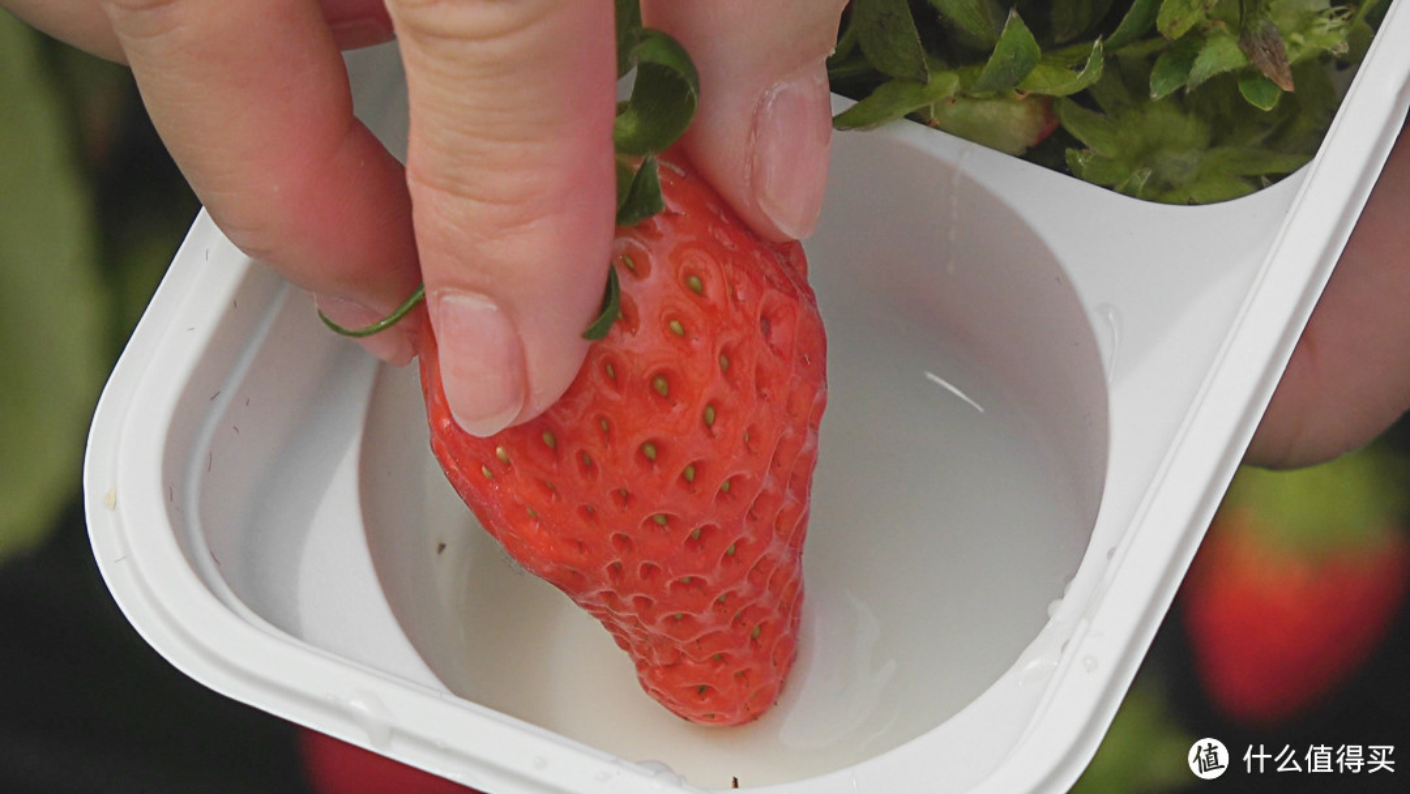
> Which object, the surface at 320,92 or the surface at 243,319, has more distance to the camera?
The more distant is the surface at 243,319.
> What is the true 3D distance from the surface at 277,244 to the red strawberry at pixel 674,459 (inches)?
They're about 1.5 inches apart.
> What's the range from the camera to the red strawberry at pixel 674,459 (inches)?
It's roughly 6.6 inches from the lens.
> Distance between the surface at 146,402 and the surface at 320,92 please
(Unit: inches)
~1.6 inches
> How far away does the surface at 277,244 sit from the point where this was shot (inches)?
6.7 inches or so.
